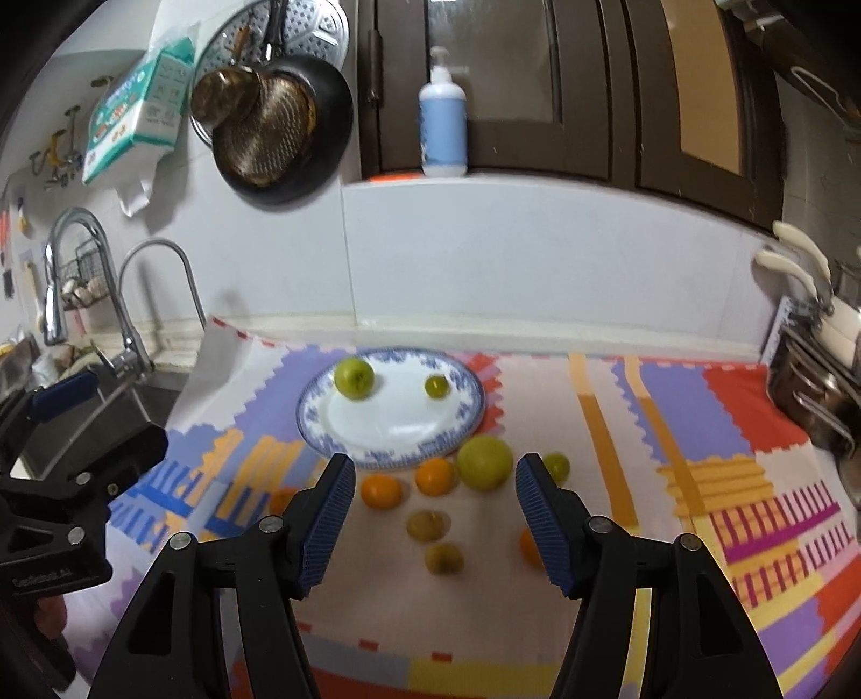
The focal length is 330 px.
the larger green apple near (354,378) width, estimated: 49 millimetres.
the larger green apple near (354,378) range from camera: 376 millimetres.
width across the big green apple near (484,462): 49 millimetres.
the orange near (433,476) width across: 35 millimetres.
the larger green apple near (354,378)–the small green fruit near (437,387) distance: 97 millimetres.
farther item, the big green apple near (484,462) vs the blue-rimmed plate near (322,430): The blue-rimmed plate.
